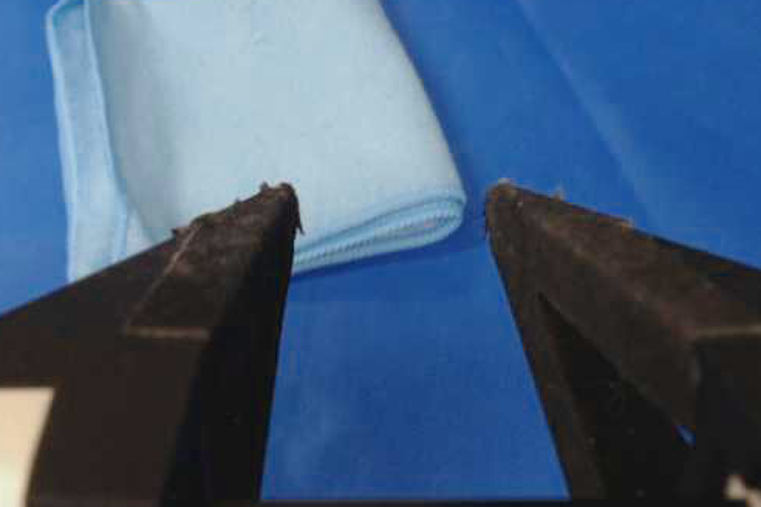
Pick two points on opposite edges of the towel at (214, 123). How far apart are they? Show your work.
Physical size ~ 14.4 cm
Edge pixels: (61, 143), (426, 97)
Apparent size = sqrt((426 - 61)**2 + (143 - 97)**2) = 368 px
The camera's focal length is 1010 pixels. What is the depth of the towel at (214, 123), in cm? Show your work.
Distance = focal length * physical size / apparent size = 1010 * 14.4 / 368 = 39.5 cm
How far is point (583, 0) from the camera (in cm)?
45.5
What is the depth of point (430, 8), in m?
0.453
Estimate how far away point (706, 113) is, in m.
0.408
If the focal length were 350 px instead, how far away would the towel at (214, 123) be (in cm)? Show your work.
Distance = focal length * physical size / apparent size = 350 * 14.4 / 368 = 13.7 cm
